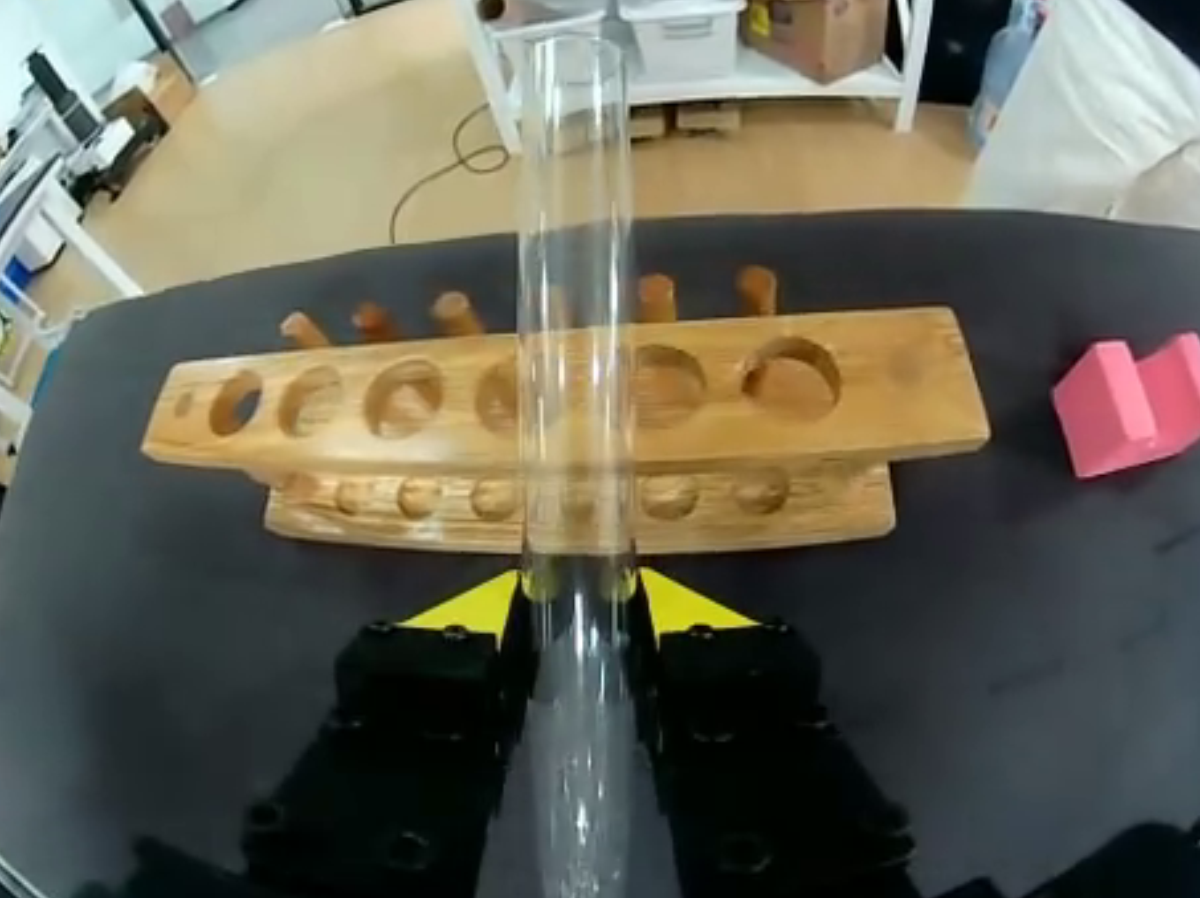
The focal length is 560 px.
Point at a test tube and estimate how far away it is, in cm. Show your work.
Pixel: (573, 178)
Opposite edges: (523, 486), (631, 486)
Apparent size = 631 - 523 = 108 px
True size: about 1.9 cm
Depth = focal length * true size / apparent size = 560 * 1.9 / 108 = 9.9 cm
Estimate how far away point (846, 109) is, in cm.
141.7
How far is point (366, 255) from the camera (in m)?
0.288
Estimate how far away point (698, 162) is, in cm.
138.6
